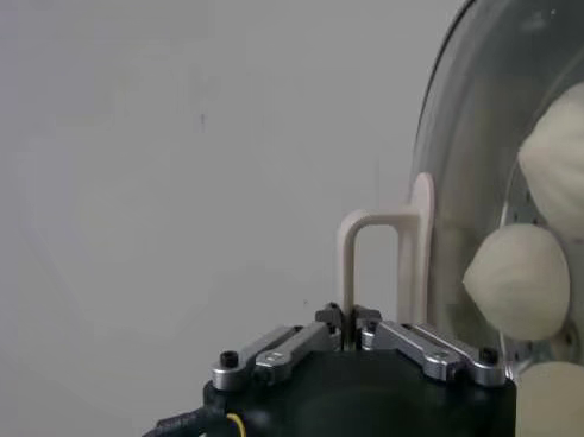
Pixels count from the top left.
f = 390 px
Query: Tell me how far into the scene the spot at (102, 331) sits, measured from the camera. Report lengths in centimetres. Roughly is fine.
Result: The spot at (102, 331) sits about 53 cm away.
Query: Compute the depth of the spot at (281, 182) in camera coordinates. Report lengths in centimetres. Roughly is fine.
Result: It's 49 cm away.
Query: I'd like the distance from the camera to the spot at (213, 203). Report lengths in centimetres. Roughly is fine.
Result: I'd estimate 50 cm.
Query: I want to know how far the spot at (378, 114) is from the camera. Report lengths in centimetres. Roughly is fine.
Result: About 47 cm.
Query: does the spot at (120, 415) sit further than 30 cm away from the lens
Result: yes
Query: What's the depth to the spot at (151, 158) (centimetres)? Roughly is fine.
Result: I'd say 50 cm.
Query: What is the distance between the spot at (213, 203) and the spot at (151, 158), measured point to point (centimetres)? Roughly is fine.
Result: 9 cm
